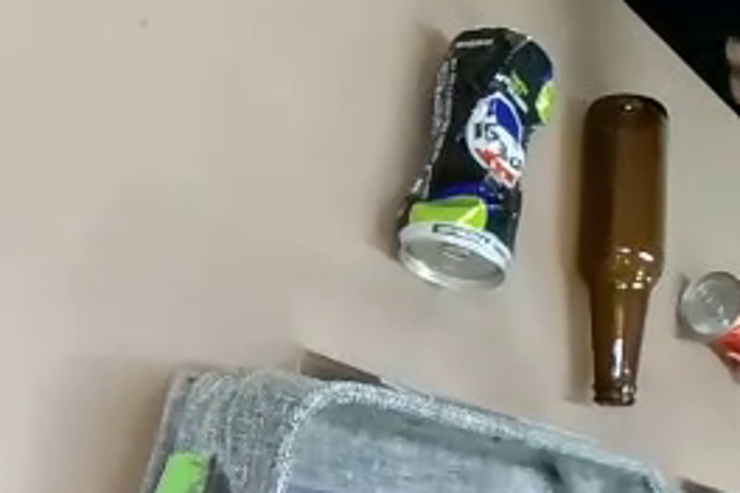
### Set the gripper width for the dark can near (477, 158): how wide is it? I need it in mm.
Around 48 mm, I'd say.

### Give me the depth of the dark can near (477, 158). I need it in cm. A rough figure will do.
About 50 cm from the camera.

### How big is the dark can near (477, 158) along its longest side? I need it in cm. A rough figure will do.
Maybe 14 cm.

